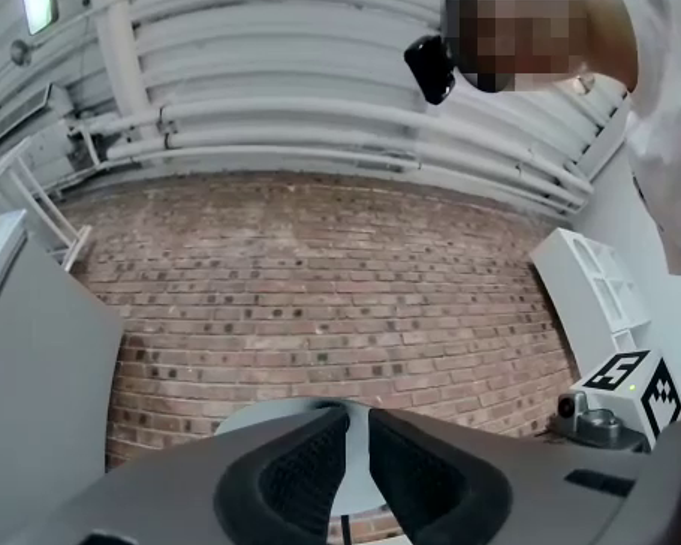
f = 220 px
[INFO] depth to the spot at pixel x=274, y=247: 1.03m
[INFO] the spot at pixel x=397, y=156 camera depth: 1.37m
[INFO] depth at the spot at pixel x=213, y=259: 0.95m
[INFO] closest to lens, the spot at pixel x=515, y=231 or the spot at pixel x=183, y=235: the spot at pixel x=183, y=235
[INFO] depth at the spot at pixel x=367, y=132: 1.26m
